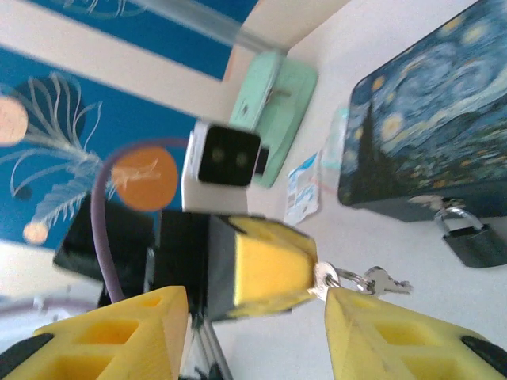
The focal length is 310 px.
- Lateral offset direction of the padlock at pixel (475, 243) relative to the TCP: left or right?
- Right.
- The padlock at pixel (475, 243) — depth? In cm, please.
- About 20.5 cm.
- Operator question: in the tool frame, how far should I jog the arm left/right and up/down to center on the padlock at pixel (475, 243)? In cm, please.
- Right 14.7 cm / down 5.1 cm.
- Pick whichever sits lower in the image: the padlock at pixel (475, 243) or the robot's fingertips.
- The robot's fingertips.
